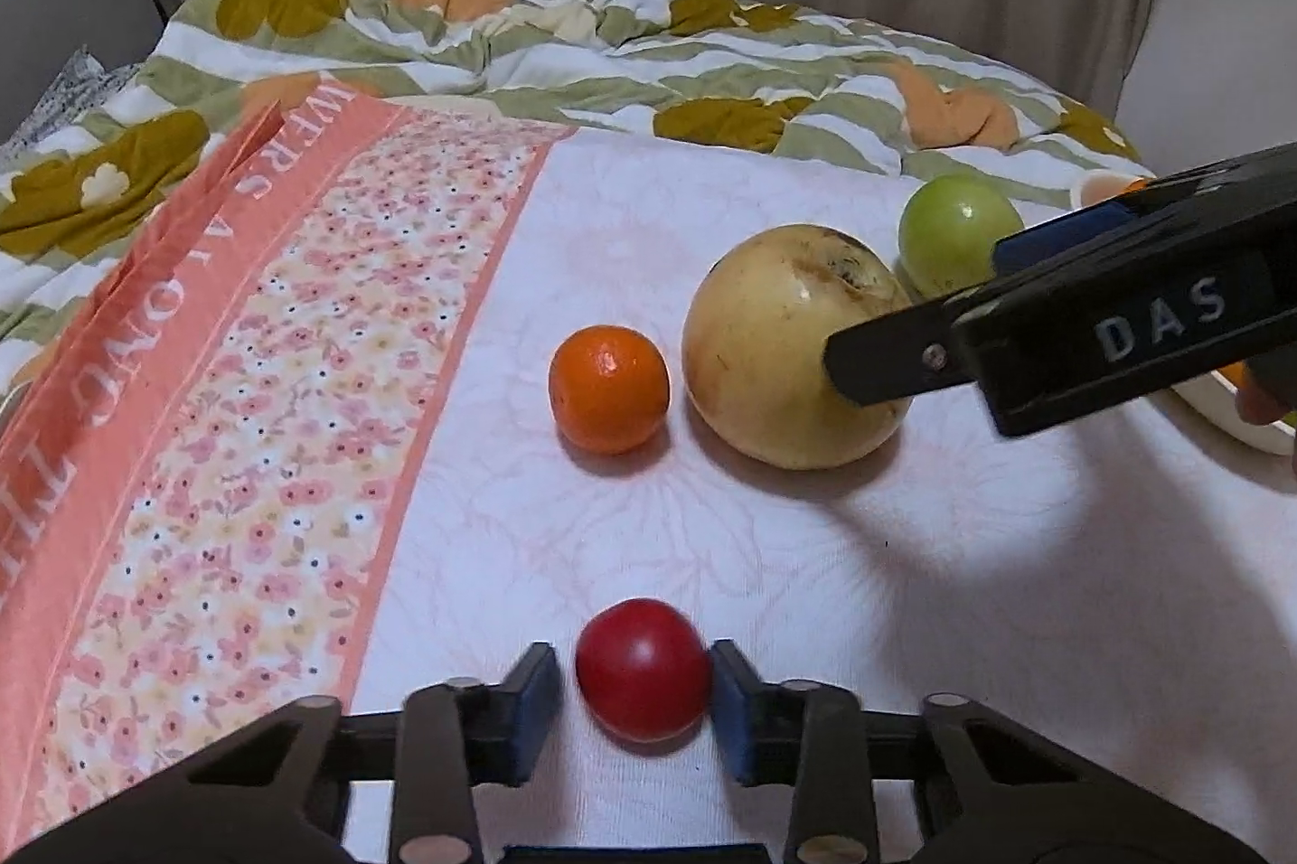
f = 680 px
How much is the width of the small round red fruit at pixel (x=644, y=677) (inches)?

1 inch

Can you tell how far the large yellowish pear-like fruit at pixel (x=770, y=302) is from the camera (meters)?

0.16 meters

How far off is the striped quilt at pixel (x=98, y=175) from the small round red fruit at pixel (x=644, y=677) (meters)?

0.96 meters

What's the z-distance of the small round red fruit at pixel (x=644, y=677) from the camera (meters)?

0.14 meters

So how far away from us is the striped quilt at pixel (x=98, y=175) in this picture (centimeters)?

59 centimeters

